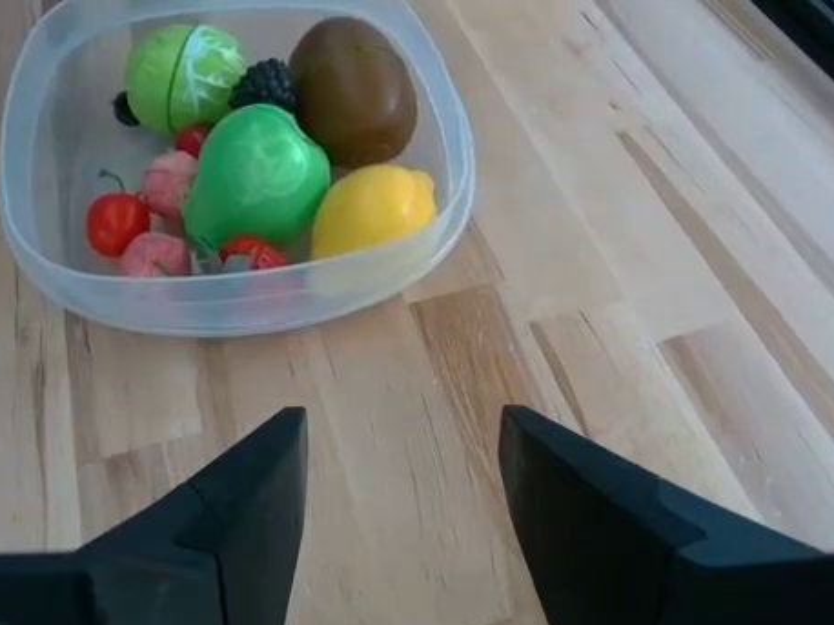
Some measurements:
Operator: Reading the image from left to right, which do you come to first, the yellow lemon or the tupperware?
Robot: the tupperware
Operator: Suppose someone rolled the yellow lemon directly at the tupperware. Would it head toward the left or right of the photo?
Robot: left
